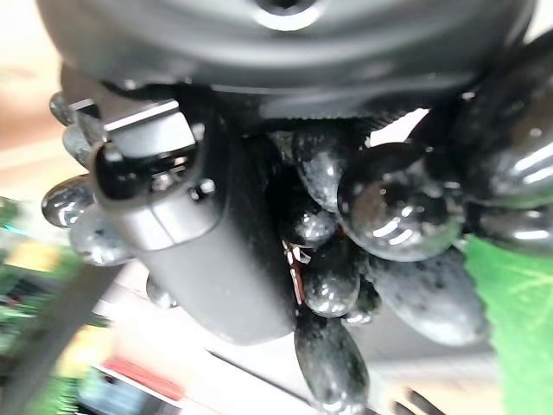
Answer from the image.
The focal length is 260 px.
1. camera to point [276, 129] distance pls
6.9 cm.
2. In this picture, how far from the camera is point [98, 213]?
7.8 cm.
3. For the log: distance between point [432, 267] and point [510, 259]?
1.7 cm.
